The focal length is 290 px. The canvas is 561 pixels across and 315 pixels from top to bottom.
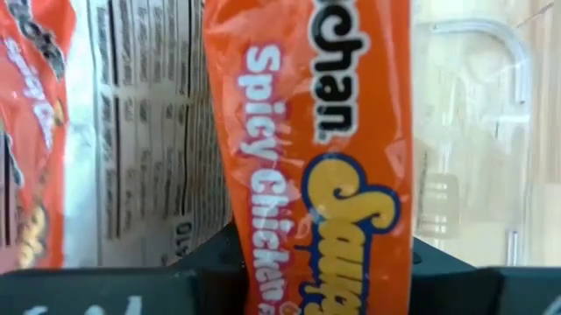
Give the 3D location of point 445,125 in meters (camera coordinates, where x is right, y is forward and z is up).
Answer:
(0.089, 0.150, 0.018)

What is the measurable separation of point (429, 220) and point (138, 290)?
0.155 meters

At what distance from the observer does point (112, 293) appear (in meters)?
0.034

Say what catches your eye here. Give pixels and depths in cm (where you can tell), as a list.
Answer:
- orange spicy chicken packet [316, 157]: 5.4 cm
- clear bin wall [474, 131]

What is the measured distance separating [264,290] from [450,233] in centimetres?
13.1

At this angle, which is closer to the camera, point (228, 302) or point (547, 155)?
point (228, 302)

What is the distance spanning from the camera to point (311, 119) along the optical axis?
0.053 meters

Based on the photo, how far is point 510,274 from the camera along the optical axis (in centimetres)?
3.6

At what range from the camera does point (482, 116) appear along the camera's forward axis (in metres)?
0.145

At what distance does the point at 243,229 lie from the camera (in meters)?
0.059

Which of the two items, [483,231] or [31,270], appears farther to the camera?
[483,231]

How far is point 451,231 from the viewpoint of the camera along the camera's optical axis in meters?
0.150

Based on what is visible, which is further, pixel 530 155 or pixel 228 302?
pixel 530 155

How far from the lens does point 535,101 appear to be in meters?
0.140

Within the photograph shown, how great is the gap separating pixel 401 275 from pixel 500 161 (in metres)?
0.130

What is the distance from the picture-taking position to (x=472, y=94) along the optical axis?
0.480 feet

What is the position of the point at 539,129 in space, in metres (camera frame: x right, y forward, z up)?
(0.130, 0.139, 0.015)
